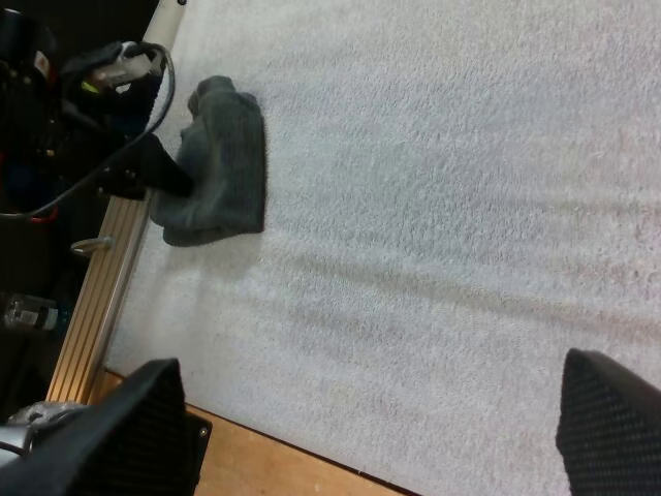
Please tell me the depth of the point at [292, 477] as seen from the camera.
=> 43.8 cm
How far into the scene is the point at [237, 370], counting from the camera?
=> 50.8 cm
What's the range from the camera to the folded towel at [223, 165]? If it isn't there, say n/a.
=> 56.1 cm
